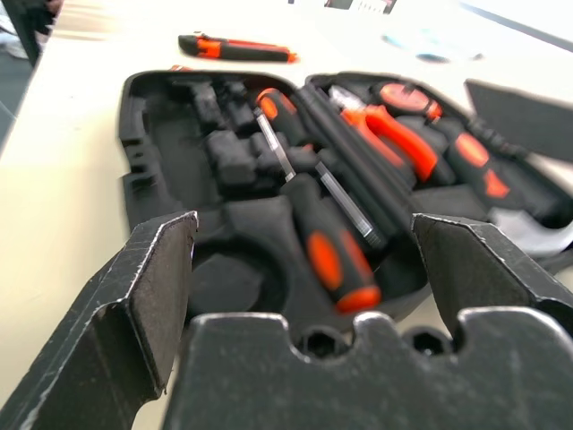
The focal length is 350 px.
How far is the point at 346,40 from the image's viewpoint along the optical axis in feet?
1.861

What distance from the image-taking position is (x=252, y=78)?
12.51 inches

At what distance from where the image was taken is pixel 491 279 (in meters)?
0.068

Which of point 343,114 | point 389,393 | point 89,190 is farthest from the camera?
point 343,114

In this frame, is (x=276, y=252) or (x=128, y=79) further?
(x=128, y=79)

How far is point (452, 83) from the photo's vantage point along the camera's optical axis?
19.46 inches

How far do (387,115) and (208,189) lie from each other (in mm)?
170

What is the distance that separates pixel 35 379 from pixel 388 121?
0.290 m

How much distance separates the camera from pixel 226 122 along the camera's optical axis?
281 millimetres

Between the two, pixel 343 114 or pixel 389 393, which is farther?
pixel 343 114

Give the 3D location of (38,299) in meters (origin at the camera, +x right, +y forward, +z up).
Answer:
(-0.111, 0.159, -0.040)

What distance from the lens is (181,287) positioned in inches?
3.41

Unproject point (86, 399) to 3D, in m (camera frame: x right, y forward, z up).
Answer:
(-0.031, 0.056, -0.030)

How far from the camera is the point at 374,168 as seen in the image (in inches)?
9.35

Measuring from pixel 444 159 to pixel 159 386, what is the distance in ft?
0.854

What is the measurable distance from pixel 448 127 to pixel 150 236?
11.68 inches

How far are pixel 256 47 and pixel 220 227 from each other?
1.055 ft

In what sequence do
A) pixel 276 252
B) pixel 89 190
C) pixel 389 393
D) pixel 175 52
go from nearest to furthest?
pixel 389 393, pixel 276 252, pixel 89 190, pixel 175 52

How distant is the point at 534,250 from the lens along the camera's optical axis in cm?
20.9

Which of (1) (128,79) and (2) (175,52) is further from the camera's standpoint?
(2) (175,52)

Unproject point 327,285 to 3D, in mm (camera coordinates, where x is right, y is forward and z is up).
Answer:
(20, 167, -35)

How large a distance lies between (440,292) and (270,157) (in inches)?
6.39

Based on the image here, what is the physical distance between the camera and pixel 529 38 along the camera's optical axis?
82.5 centimetres
